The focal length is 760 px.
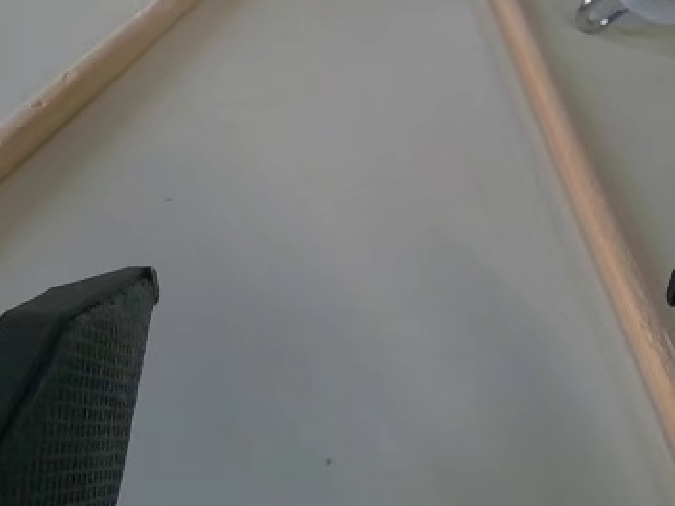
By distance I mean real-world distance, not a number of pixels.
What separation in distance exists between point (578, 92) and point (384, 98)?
0.181ft

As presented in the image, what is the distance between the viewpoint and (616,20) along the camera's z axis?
8.72 inches

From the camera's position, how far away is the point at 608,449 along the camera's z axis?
5.61 inches

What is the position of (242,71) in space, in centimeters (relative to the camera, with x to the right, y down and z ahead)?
(-2.2, -4.3, 17.7)

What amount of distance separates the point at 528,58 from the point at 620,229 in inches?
2.18

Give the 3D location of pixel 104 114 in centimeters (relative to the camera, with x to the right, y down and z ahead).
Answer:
(-5.0, -3.0, 16.2)

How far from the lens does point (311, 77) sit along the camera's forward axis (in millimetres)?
181

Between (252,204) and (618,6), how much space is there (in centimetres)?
13.5

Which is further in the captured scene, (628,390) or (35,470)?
(628,390)

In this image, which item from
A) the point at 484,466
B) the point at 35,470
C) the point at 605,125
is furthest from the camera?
the point at 605,125

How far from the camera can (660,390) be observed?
0.151 metres

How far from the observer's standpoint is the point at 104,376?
3.36 inches

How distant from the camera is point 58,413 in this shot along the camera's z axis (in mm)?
72

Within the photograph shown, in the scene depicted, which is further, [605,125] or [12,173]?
[605,125]

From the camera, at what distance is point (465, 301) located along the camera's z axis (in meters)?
0.155

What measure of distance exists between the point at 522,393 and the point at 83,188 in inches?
3.72

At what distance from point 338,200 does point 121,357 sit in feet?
0.260

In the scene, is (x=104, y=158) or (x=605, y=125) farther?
(x=605, y=125)

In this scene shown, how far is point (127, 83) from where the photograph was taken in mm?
168

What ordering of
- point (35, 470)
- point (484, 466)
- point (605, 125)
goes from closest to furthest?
1. point (35, 470)
2. point (484, 466)
3. point (605, 125)

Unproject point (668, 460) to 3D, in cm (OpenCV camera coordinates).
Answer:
(6.3, 4.0, 14.4)

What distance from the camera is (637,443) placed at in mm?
145
